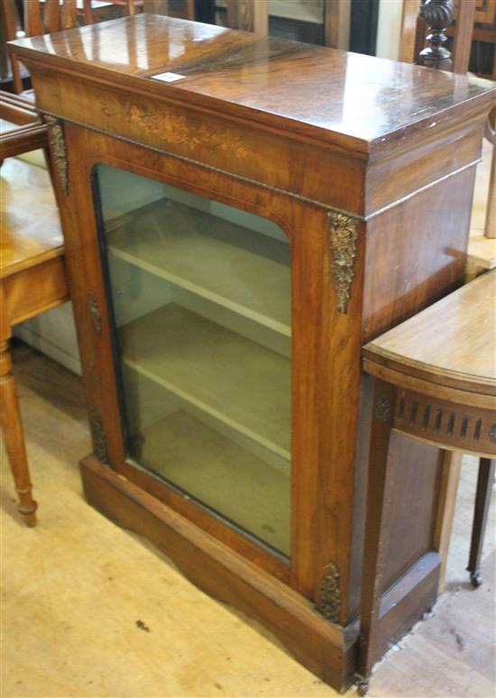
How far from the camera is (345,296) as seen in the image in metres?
1.14

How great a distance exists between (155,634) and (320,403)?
26.3 inches

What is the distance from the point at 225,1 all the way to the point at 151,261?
810 millimetres

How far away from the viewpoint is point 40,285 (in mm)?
1715

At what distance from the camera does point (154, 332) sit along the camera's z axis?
5.32 ft

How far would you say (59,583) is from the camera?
175 centimetres

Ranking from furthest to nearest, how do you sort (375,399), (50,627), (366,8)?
(366,8), (50,627), (375,399)

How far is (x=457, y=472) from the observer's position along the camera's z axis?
1516mm

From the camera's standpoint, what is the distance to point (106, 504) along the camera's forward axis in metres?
1.89

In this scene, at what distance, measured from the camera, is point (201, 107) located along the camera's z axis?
1170 millimetres

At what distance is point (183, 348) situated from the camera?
1.59 metres

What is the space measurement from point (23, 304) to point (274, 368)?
0.63 metres

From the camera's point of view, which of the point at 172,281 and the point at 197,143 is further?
the point at 172,281

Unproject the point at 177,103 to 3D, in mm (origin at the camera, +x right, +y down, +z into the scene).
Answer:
(-104, -360, 1208)

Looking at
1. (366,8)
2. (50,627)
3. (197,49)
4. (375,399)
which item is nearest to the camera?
(375,399)

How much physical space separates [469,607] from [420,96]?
1.02 m

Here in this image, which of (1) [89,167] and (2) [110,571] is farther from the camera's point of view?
(2) [110,571]

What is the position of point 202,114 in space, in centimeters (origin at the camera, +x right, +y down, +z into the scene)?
(-7, -34, 120)

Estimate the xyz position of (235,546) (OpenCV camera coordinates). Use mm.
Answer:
(-24, 384, 1599)

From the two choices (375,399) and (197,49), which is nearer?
(375,399)

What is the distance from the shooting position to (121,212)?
1.52m

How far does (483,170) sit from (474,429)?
2.50 feet

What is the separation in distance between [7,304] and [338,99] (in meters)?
0.87
